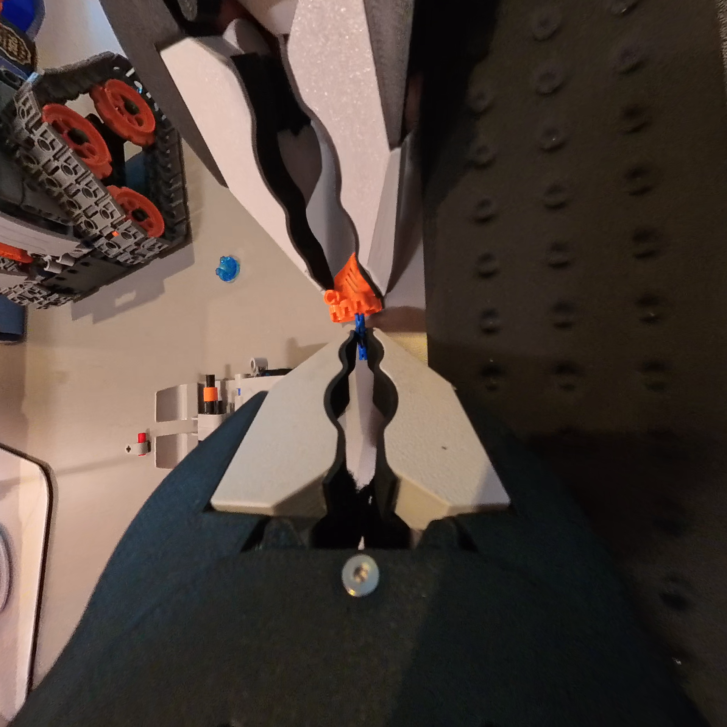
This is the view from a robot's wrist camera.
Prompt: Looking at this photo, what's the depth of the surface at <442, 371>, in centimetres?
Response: 12.5 cm

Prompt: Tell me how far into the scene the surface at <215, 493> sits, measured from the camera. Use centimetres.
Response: 6.6 cm

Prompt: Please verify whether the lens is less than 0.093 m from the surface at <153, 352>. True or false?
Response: False

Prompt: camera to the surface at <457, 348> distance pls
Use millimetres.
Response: 121 mm

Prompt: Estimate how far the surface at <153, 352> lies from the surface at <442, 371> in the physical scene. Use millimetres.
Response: 211 mm

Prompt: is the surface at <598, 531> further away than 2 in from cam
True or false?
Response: True

